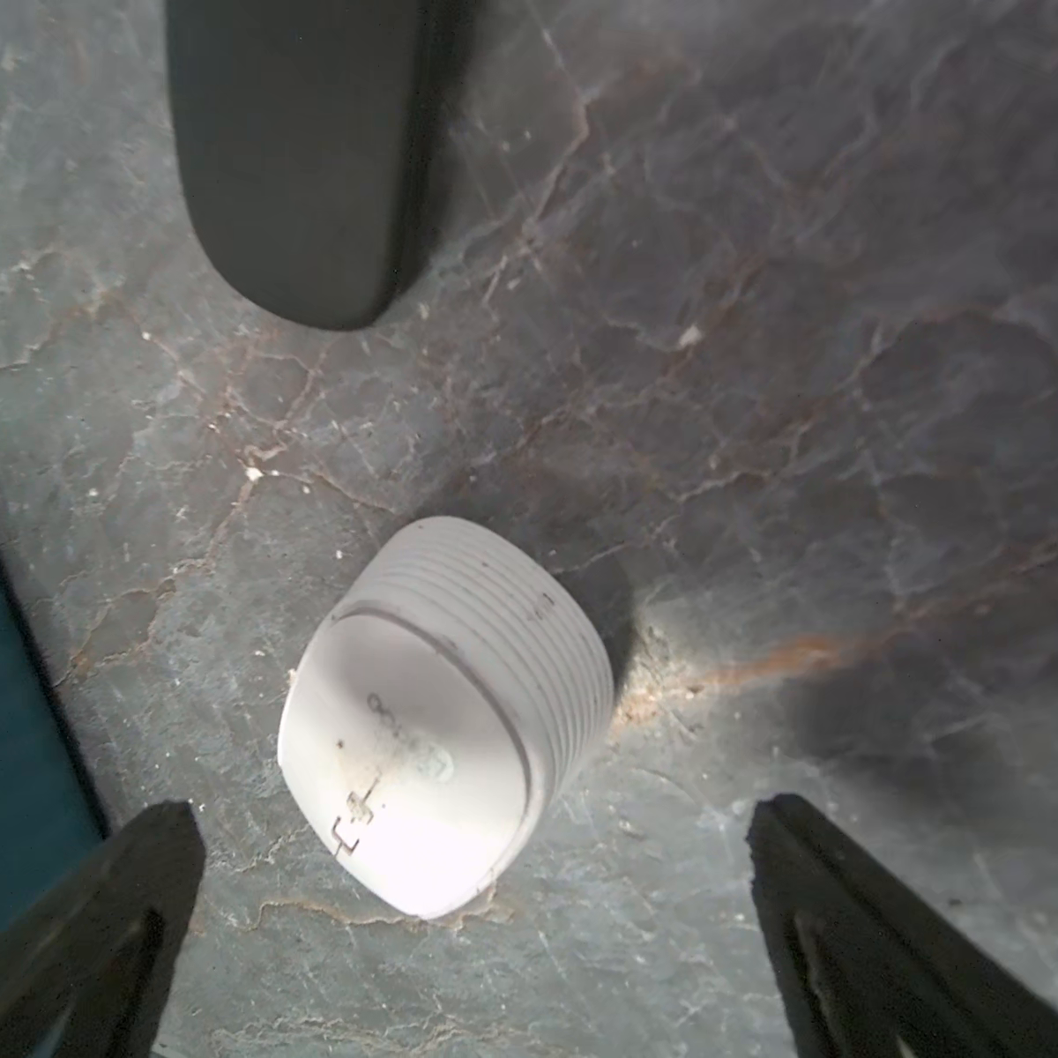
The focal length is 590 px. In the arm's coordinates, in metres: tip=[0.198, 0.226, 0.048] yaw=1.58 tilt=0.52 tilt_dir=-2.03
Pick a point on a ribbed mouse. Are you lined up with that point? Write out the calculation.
Ribbed mouse: at (444, 733)
Where the gripper would land: (511, 800)
Error right in the picture ≈ -0.012 m
Error up in the picture ≈ 0.010 m
Picture right, in the arm's axes = (cos(yaw), sin(yaw)) = (cos(1.58), sin(1.58)) = (-0.009, 1.000)
Picture up, in the arm's axes = (-sin(yaw), cos(yaw)) = (-1.000, -0.009)
Move = error right × picture right + error up × picture up = -0.012 × (-0.009, 1.000) + 0.010 × (-1.000, -0.009) = (-0.010, -0.012) m
New position = tip + move = (0.198, 0.226) + (-0.010, -0.012) = (0.188, 0.214) m
Distance to move = √((-0.010)² + (-0.012)²) = 0.016 m
Lined up (within 0.02 m)? 0.016 < 0.02, so yes
